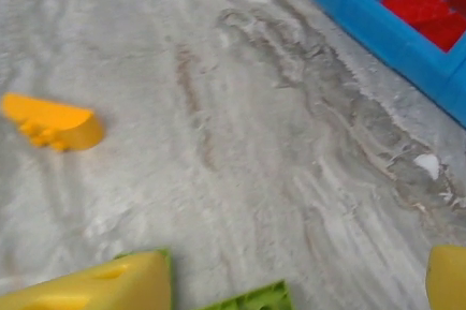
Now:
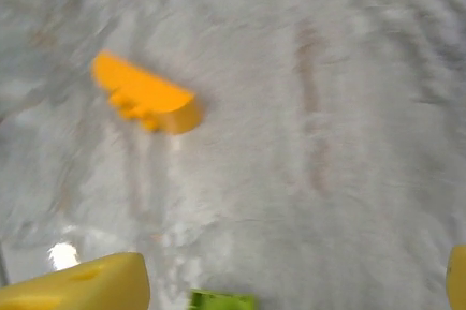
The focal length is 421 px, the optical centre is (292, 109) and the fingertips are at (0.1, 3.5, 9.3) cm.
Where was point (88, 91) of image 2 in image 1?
[0, 131]
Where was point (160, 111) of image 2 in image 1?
[67, 128]
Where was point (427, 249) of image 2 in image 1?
[300, 191]
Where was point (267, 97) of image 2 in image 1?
[158, 107]
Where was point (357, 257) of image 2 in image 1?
[247, 209]
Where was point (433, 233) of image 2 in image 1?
[302, 178]
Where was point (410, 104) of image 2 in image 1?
[273, 91]
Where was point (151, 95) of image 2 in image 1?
[57, 117]
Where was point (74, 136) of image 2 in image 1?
out of view
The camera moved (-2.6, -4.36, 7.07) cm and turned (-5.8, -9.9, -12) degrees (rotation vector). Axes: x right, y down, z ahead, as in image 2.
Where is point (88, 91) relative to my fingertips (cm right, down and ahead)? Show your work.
In image 1: (0, 131)
Lens distortion: small
Corrected for the turn = (0, 131) rotated by (5.8, 9.9, 12) degrees = (101, 40)
Shift in y = 40 - 91 = -51 px
Pixels from centre = 40 - 109 = -69 px
Depth = (focal length * move down - pixels from centre * move ahead) / shift = (421 * (-4.36) - (-69) * 7.07) / (-51) = (-1835.56 - (-487.83)) / (-51) = -1347.73 / (-51) = 26.4 cm
Right of the camera = (x - centre x) * depth / focal length = (88 - 292) * 26.4 / 421 = -12.8 cm
Down from the camera = (y - centre y) * depth / focal length = (91 - 109) * 26.4 / 421 = -1.1 cm
From the fingertips = (right, down, depth) - fingertips = (-12.8, -1.1, 26.4) - (0.1, 3.5, 9.3) = (-12.9, -4.6, 17.1) cm
Between the fingers? no
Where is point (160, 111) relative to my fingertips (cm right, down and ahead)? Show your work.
In image 1: (67, 128)
Lens distortion: small
Corrected for the turn = (67, 128) rotated by (5.8, 9.9, 12) degrees = (157, 49)
Shift in y = 49 - 111 = -62 px
Pixels from centre = 49 - 109 = -60 px
Depth = (focal length * move down - pixels from centre * move ahead) / shift = (421 * (-4.36) - (-60) * 7.07) / (-62) = (-1835.56 - (-424.2)) / (-62) = -1411.36 / (-62) = 22.8 cm
Right of the camera = (x - centre x) * depth / focal length = (160 - 292) * 22.8 / 421 = -7.1 cm
Down from the camera = (y - centre y) * depth / focal length = (111 - 109) * 22.8 / 421 = 0.1 cm
From the fingertips = (right, down, depth) - fingertips = (-7.1, 0.1, 22.8) - (0.1, 3.5, 9.3) = (-7.2, -3.4, 13.5) cm
Between the fingers? no
